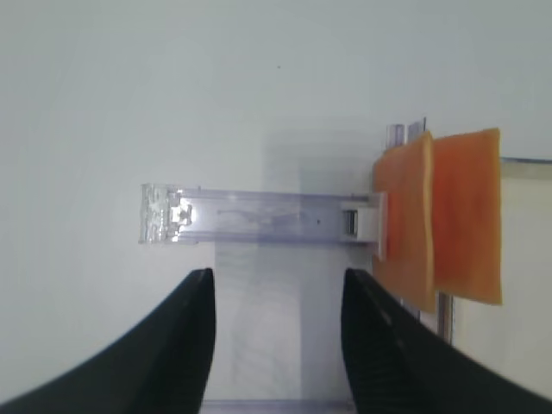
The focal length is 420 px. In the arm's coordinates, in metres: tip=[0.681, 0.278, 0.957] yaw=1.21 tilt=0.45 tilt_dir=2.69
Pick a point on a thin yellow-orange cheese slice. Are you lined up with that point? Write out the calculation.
Thin yellow-orange cheese slice: at (403, 172)
Going straight down, the gripper lands at: (266, 246)
Gap right in the image ≈ 0.072 m
Gap up in the image ≈ 0.043 m
Image right, in the arm's axes = (cos(yaw), sin(yaw)) = (cos(1.21), sin(1.21)) = (0.353, 0.936)
Image up, in the arm's axes = (-sin(yaw), cos(yaw)) = (-0.936, 0.353)
Move = gap right × image right + gap up × image up = 0.072 × (0.353, 0.936) + 0.043 × (-0.936, 0.353) = (-0.015, 0.083) m
New position = tip + move = (0.681, 0.278) + (-0.015, 0.083) = (0.666, 0.361) m
Length of the move = √((-0.015)² + 0.083²) = 0.084 m
Lined up (within 0.02 m)? 0.084 ≥ 0.02, so no
